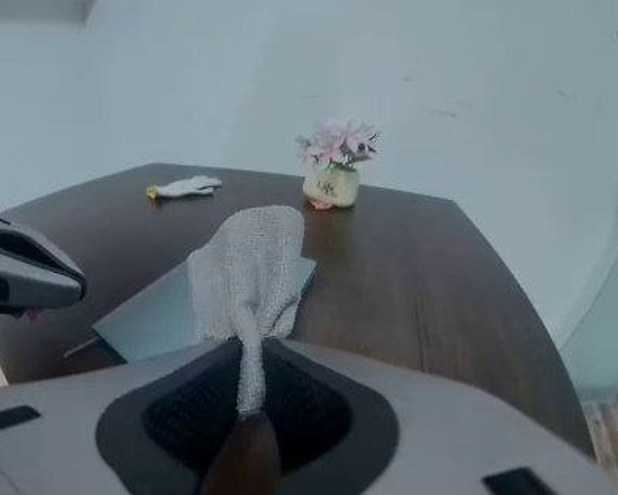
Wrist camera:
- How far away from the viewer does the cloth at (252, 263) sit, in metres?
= 0.122
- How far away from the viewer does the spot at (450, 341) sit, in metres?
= 0.234
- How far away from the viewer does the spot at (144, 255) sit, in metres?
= 0.299
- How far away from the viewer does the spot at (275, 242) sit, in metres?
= 0.127
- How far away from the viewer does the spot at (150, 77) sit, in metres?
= 0.720
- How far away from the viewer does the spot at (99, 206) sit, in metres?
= 0.432
